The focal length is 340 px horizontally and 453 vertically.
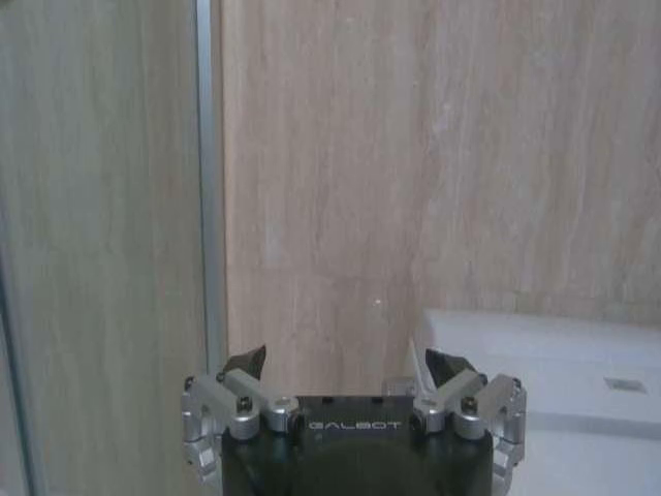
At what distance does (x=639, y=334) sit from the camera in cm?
53.4

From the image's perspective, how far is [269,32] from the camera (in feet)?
1.912

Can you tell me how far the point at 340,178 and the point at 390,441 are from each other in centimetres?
51.1

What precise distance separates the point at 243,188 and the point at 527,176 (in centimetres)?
50.4

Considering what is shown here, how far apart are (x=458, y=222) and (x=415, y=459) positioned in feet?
1.725

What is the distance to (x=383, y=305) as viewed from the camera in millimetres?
628

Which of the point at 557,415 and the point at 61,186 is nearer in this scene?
the point at 557,415

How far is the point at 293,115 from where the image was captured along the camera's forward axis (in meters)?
0.602

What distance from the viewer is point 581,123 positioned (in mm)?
546

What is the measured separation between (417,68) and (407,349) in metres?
0.381

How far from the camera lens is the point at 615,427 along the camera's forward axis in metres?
0.359

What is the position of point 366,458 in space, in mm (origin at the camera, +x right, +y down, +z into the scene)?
(11, 51, 113)

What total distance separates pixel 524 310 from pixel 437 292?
0.159m

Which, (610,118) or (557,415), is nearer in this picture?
(557,415)

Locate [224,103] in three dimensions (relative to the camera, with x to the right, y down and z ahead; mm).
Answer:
(-196, -204, 593)

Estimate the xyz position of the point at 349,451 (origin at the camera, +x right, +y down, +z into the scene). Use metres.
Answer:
(0.005, 0.051, 0.115)

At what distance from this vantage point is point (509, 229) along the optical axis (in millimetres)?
586

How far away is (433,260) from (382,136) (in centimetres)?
19.1

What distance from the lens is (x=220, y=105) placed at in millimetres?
570

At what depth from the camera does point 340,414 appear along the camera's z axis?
0.134m
